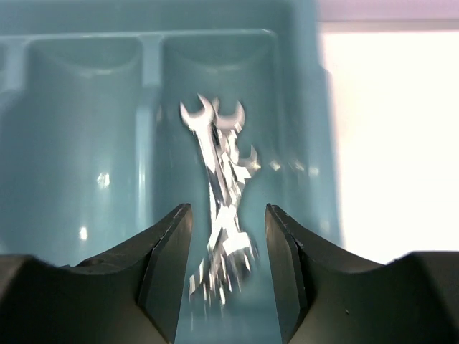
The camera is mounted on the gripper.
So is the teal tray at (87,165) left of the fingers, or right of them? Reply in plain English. Relative to the end effector, the teal tray at (87,165) falls on the left.
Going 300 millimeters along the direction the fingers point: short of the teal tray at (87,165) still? no
